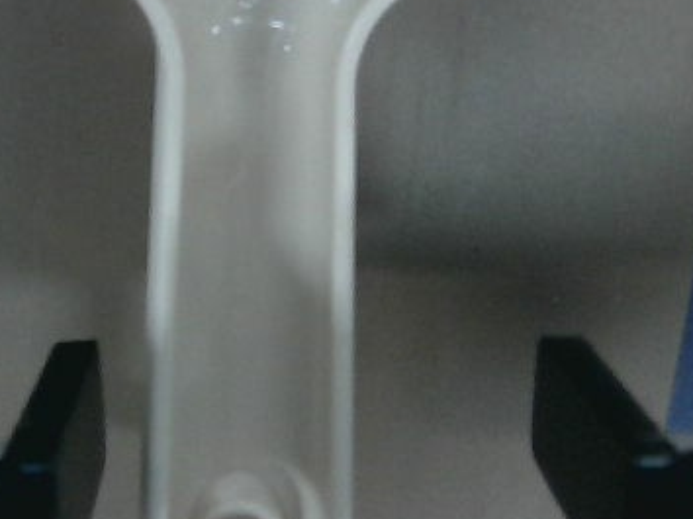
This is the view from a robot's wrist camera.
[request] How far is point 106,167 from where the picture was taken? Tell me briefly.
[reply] Around 203 mm.
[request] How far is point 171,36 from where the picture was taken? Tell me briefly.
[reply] Around 146 mm.
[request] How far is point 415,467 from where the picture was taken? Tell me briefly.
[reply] Around 231 mm.
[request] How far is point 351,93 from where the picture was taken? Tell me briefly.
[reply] Around 151 mm.
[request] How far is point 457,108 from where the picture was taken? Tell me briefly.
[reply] Around 217 mm.
